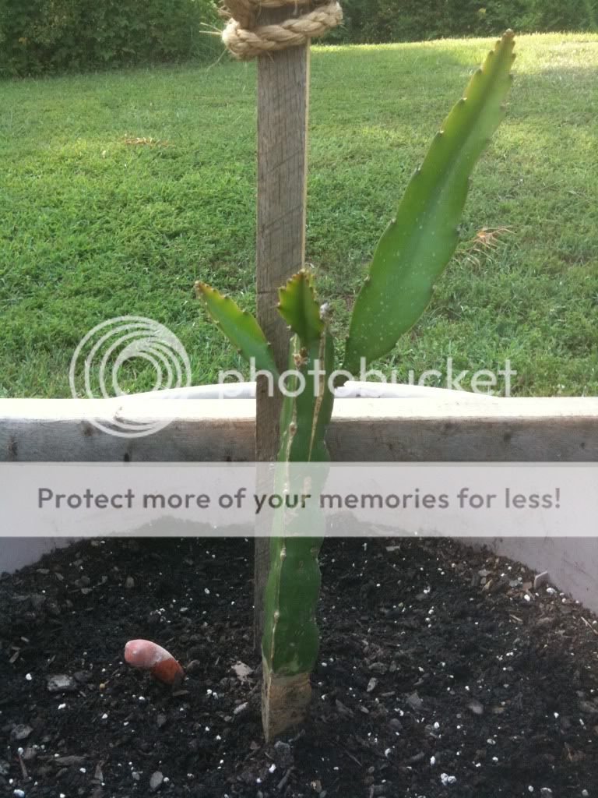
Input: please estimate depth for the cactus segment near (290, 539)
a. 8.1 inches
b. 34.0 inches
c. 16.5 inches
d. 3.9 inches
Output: b
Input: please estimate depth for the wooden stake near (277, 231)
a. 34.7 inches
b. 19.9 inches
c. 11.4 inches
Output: a
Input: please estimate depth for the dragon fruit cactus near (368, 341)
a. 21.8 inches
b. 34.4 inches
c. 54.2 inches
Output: b
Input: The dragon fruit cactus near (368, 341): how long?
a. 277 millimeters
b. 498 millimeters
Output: b
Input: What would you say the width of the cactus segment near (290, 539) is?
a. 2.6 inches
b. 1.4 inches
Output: b
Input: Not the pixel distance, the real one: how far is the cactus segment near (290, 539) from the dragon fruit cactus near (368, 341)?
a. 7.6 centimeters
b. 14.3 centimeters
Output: b
